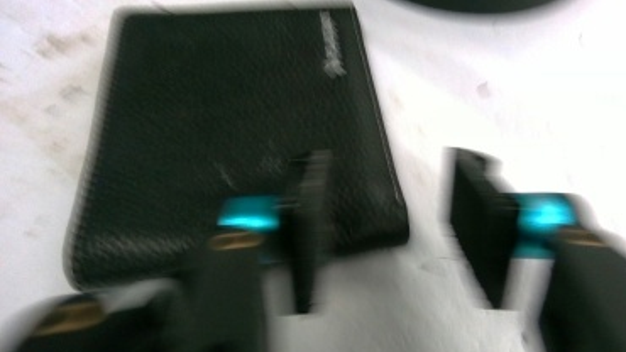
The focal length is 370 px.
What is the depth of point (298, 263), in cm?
7.9
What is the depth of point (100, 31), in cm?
16.3
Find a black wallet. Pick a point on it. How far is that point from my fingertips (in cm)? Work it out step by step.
Where the fingertips would meet: at (387, 220), depth ≈ 11.2 cm
Black wallet: at (241, 92), depth ≈ 13.3 cm
Forward = object depth - fingertip depth = 13.3 - 11.2 = 2.1 cm
Right of the fingertips ≈ -5.1 cm
Down from the fingertips ≈ -4.5 cm
Distance = sqrt(forward^2 + right^2 + down^2) = sqrt(2.1^2 + (-5.1)^2 + (-4.5)^2) = 7.1 cm
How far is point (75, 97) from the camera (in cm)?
14.5
